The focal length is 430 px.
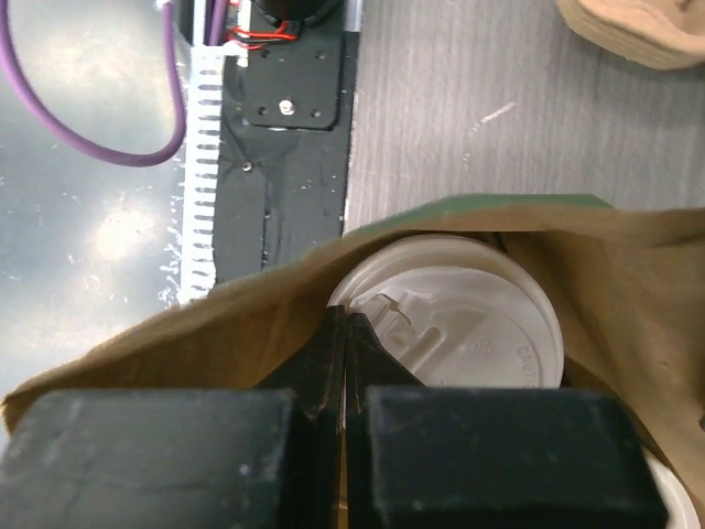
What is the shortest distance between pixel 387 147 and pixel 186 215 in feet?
0.544

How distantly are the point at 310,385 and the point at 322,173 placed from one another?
0.256m

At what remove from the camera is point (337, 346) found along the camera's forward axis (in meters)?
0.102

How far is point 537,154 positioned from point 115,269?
339 millimetres

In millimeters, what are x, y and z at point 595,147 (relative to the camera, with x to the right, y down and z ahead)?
(160, -77, 284)

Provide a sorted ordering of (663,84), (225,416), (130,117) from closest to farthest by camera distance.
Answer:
(225,416) → (663,84) → (130,117)

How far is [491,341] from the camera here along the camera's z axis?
0.152 metres

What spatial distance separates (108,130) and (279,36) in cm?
16.0

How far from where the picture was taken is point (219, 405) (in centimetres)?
3.4

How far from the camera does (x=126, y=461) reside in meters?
0.031

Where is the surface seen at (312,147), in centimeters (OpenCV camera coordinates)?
(-3.1, -8.6, 31.7)

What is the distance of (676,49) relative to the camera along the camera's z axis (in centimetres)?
21.2

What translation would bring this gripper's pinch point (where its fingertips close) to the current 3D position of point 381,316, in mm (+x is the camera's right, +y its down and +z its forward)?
(12, 0, -2)

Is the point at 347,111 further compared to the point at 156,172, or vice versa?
the point at 156,172

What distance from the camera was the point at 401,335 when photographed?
14.9 centimetres

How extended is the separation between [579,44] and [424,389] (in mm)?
322

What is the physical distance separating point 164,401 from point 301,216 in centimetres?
29.6

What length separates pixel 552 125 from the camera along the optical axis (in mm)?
287

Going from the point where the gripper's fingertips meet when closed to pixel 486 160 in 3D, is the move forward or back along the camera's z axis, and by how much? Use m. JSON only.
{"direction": "forward", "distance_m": 0.148}

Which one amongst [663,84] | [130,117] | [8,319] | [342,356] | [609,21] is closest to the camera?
[342,356]

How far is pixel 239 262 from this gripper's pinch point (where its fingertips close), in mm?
207

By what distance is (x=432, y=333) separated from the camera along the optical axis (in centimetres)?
15.0

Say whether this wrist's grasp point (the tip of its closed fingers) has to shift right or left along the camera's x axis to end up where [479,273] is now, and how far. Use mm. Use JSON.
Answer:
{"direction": "right", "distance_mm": 46}

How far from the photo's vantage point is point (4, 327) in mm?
383

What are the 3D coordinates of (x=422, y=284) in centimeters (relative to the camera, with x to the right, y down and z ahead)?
(2.3, 0.7, 14.7)

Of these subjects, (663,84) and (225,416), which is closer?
(225,416)

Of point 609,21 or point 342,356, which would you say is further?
point 609,21
